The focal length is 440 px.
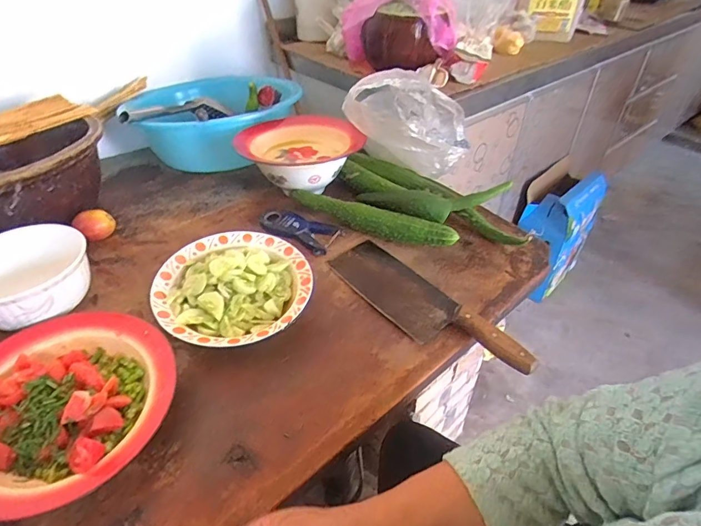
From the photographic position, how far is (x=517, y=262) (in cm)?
70.3

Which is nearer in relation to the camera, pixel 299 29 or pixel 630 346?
pixel 299 29

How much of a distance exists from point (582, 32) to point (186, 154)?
1.198 m

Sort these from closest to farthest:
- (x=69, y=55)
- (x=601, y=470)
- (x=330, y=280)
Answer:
1. (x=601, y=470)
2. (x=330, y=280)
3. (x=69, y=55)

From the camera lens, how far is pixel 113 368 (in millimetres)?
515

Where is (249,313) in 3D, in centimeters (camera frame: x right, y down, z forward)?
(-13.5, 6.7, 58.4)

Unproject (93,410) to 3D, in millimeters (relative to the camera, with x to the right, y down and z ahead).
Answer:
(-267, 153, 452)

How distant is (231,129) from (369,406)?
62.8 cm

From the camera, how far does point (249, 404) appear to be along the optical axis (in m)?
0.512

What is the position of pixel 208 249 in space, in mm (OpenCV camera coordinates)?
(-215, -20, 658)

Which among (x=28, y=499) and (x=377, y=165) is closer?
(x=28, y=499)

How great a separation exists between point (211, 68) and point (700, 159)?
2424mm

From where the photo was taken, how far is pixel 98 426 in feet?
1.449

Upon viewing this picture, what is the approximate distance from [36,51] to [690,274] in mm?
2309

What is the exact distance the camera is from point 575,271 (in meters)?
1.757

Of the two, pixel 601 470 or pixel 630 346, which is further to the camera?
pixel 630 346

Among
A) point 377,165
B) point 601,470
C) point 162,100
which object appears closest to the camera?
point 601,470

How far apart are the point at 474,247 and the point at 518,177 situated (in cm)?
88.3

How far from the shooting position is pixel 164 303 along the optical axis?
576 millimetres

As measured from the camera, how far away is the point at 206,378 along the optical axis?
53.8 cm

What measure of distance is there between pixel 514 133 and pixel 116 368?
1144mm

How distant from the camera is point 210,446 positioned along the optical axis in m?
0.469

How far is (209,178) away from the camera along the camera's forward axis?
915 mm
